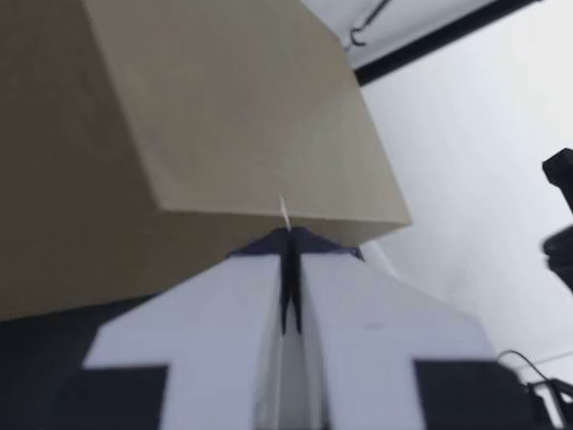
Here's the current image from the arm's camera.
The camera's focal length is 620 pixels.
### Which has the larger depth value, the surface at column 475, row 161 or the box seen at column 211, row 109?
the surface at column 475, row 161

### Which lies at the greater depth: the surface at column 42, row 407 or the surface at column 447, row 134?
the surface at column 447, row 134

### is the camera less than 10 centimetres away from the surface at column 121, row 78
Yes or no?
no

